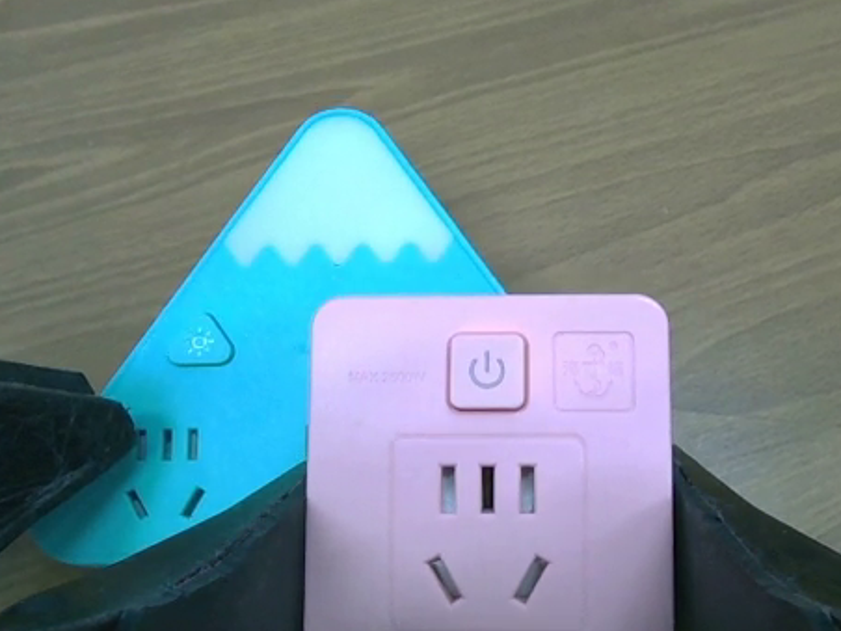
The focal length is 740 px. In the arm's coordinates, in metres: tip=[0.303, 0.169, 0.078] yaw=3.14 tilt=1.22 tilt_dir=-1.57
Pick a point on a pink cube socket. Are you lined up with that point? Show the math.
Pink cube socket: at (492, 430)
Spot straight below the gripper: (497, 467)
Offset right in the image ~ 0.001 m
Offset up in the image ~ -0.001 m
Image right, in the arm's axes = (cos(yaw), sin(yaw)) = (cos(3.14), sin(3.14)) = (-1.000, 0.002)
Image up, in the arm's axes = (-sin(yaw), cos(yaw)) = (-0.002, -1.000)
Move = offset right * image right + offset up * image up = 0.001 * (-1.000, 0.002) + (-0.001) * (-0.002, -1.000) = (-0.001, 0.001) m
New position = tip + move = (0.303, 0.169) + (-0.001, 0.001) = (0.302, 0.170) m
Length of the move = sqrt((-0.001)**2 + 0.001**2) = 0.001 m
Lined up (within 0.02 m)? 0.001 < 0.02, so yes
